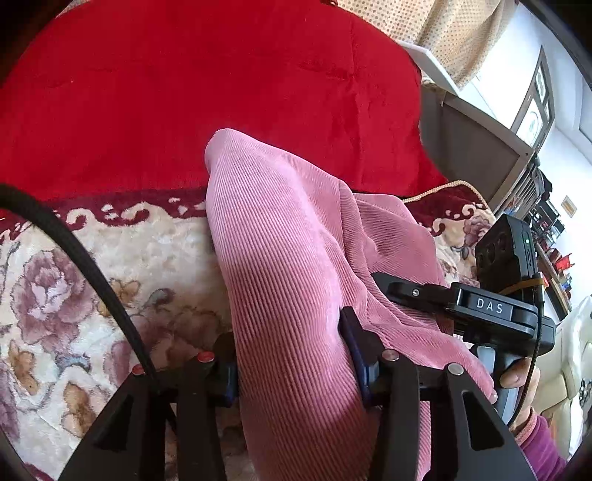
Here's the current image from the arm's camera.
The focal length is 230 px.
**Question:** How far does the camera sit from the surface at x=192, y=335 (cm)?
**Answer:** Approximately 15.8 cm.

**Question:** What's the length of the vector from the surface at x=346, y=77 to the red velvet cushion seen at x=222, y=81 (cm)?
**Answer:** Approximately 26.7 cm.

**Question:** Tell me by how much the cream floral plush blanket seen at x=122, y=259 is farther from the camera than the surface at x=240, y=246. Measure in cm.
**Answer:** Approximately 7.5 cm.

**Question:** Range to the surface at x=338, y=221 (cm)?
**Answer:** Approximately 18.6 cm.

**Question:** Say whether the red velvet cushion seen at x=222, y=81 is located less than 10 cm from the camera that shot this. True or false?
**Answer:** False.

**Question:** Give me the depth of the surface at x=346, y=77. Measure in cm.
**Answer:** Approximately 37.8 cm.

